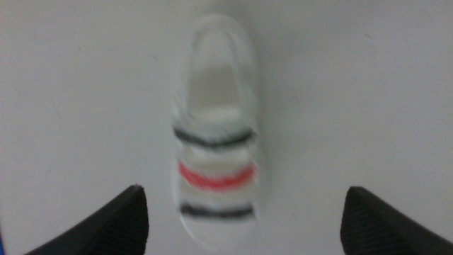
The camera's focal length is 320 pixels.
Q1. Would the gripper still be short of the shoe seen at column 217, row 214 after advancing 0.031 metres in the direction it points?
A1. Yes

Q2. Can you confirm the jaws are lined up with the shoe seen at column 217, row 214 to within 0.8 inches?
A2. No

